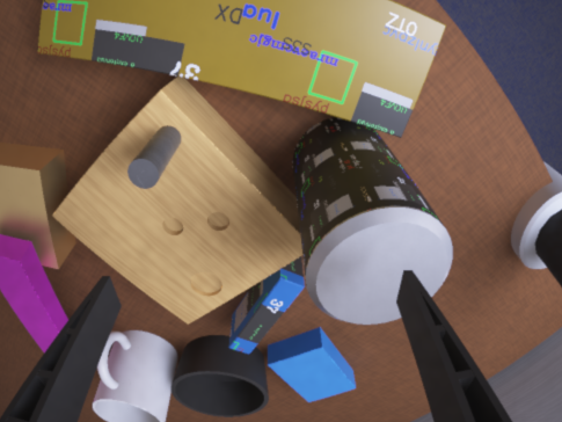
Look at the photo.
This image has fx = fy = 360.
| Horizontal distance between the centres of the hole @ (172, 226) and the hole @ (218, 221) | 3.0 cm |
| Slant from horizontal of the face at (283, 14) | 0 degrees |
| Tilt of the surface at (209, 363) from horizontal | 84 degrees |
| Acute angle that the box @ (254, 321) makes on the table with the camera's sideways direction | 62 degrees |
